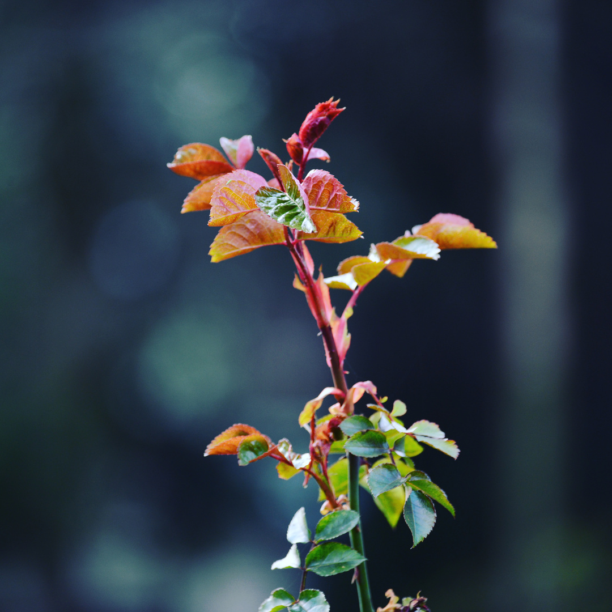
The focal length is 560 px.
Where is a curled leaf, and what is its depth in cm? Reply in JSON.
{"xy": [454, 232], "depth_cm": 21.1}
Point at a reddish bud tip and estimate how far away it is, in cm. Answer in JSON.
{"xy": [318, 121], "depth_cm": 17.8}
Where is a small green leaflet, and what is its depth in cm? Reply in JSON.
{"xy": [286, 203], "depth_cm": 16.2}
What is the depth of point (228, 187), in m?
0.173
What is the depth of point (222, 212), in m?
0.175
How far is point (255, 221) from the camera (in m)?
0.183
